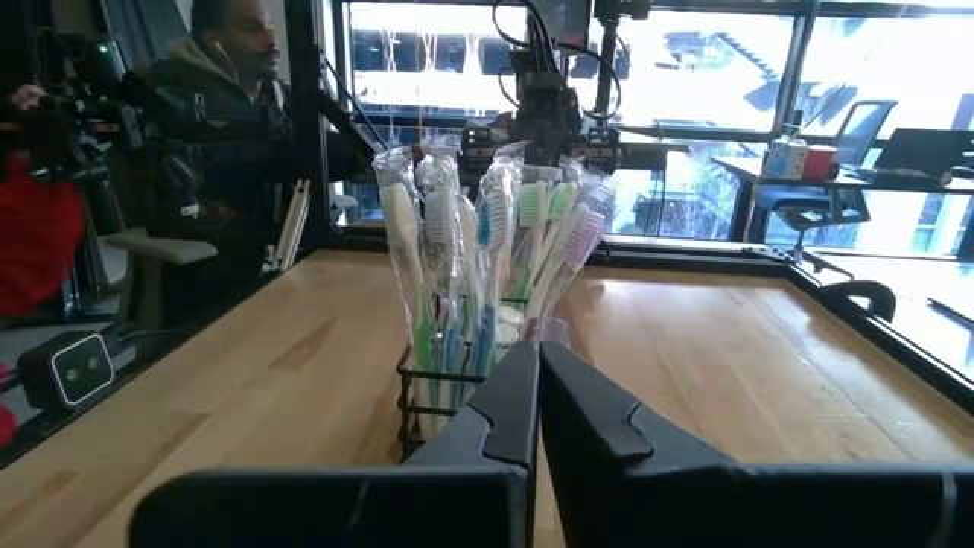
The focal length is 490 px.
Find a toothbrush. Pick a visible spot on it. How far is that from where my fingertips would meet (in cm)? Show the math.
Where the fingertips would meet: pixel (544, 356), depth ≈ 10.9 cm
Toothbrush: pixel (580, 235), depth ≈ 25.3 cm
Forward = object depth − fingertip depth = 25.3 − 10.9 = 14.4 cm
Right of the fingertips ≈ 3.2 cm
Down from the fingertips ≈ -3.8 cm
Straight-line distance = √(forward² + right² + down²) = √(14.4² + 3.2² + (-3.8)²) = 15.2 cm
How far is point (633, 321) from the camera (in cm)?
55.2
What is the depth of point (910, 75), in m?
3.028
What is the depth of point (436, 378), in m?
0.264
